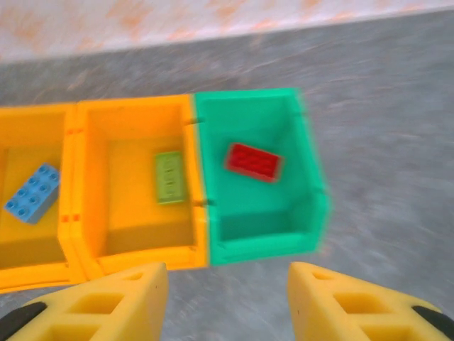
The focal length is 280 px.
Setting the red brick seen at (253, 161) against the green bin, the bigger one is the green bin.
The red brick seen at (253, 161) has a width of 3.6 cm.
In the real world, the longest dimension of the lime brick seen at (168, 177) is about 6.5 cm.
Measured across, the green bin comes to 12.2 cm.
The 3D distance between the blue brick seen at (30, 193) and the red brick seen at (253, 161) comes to 25.9 cm.
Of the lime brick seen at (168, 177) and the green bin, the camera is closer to the green bin.
